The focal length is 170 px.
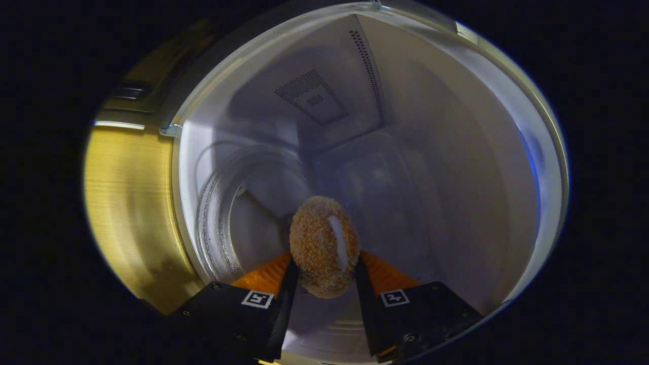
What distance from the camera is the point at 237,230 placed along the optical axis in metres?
0.116

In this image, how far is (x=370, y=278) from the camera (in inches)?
3.33

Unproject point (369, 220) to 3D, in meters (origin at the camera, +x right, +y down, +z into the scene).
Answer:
(0.117, 0.105, 0.408)

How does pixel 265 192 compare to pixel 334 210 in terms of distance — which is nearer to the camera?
pixel 334 210

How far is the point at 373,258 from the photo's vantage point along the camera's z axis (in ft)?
0.377

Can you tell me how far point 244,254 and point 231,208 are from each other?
0.046 meters

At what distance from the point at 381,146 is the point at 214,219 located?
1.232ft

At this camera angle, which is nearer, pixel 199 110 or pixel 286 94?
pixel 199 110

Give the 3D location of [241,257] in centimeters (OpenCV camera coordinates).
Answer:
(-7.0, 6.7, 10.8)

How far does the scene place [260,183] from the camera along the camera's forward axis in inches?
6.28

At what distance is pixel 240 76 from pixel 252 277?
0.508 feet

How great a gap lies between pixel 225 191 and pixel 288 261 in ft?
0.273

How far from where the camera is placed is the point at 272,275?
89 millimetres

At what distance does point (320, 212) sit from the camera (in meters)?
0.116

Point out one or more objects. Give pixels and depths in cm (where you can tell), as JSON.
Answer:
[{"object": "glass plate", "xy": [218, 223]}, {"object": "bun", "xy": [325, 246], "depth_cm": 10.3}, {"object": "microwave", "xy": [457, 167]}]

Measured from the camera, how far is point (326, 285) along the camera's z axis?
0.323 feet

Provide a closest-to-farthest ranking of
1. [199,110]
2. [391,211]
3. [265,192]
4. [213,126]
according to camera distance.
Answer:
[199,110], [213,126], [265,192], [391,211]

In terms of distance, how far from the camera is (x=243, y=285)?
0.233 feet
